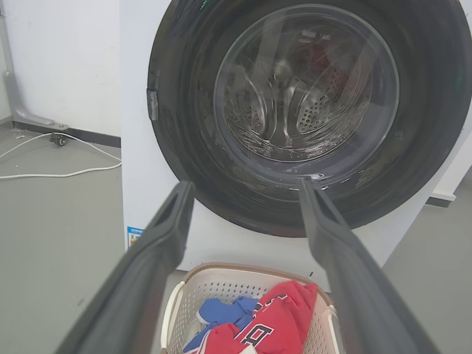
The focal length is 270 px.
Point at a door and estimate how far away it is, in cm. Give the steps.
Position in the image: (174, 117)
Opposite edges: (148, 109), (468, 109)
Apparent size = 468 - 148 = 320 px
Physical size ≈ 48.9 cm
Distance = focal length × physical size / apparent size = 270 × 48.9 / 320 = 41.3 cm
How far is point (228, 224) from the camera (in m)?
0.570
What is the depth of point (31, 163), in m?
0.941
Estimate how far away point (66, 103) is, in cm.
106.3
